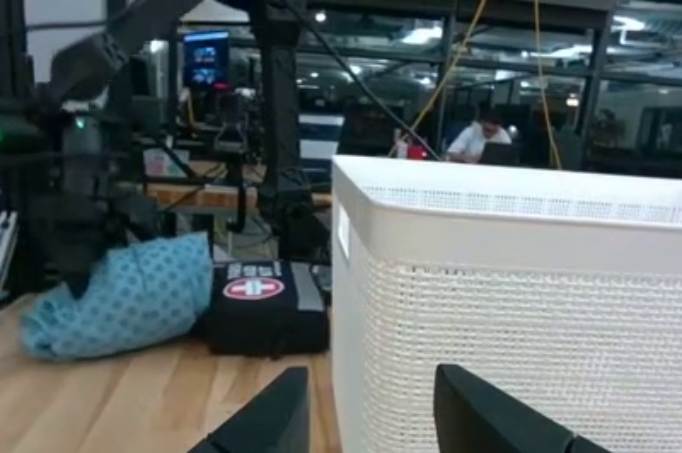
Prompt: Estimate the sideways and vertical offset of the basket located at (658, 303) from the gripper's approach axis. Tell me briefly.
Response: The gripper should go 12.9 centimetres right and 2.7 centimetres down.

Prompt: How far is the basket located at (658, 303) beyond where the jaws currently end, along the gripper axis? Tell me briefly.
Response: Approx. 12.5 centimetres.

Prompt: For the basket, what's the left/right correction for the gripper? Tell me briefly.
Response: 12.9 centimetres right or so.

